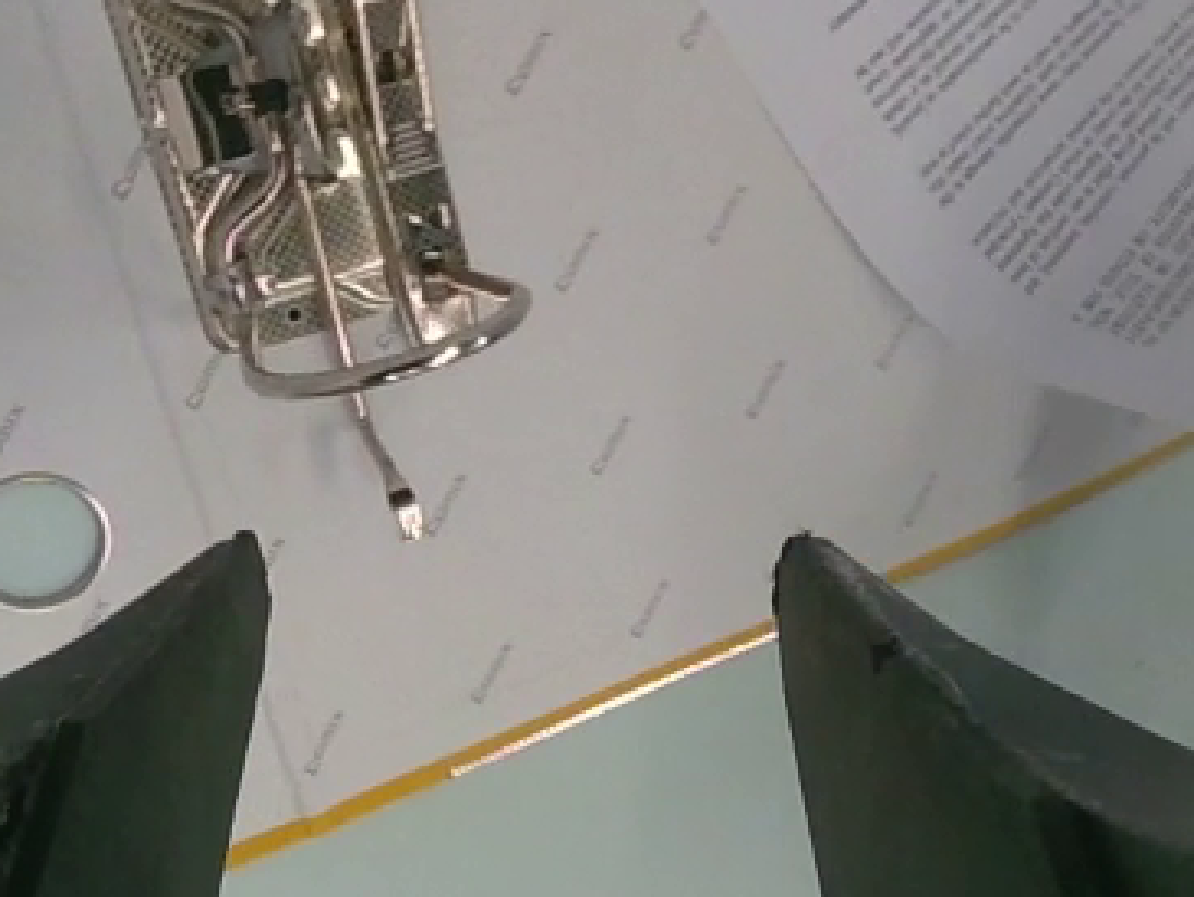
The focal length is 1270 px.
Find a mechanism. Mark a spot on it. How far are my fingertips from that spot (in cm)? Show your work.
Where the fingertips would meet: pixel (506, 585), depth: about 14.9 cm
Mechanism: pixel (269, 37), depth: about 23.7 cm
Ahead = object depth - fingertip depth = 23.7 - 14.9 = 8.8 cm
Right of the fingertips: about -4.6 cm
Down from the fingertips: about -9.2 cm
Distance = sqrt(ahead^2 + right^2 + down^2) = sqrt(8.8^2 + (-4.6)^2 + (-9.2)^2) = 13.5 cm
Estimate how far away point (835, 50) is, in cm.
28.3
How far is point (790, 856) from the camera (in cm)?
34.1
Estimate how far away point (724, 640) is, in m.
0.312
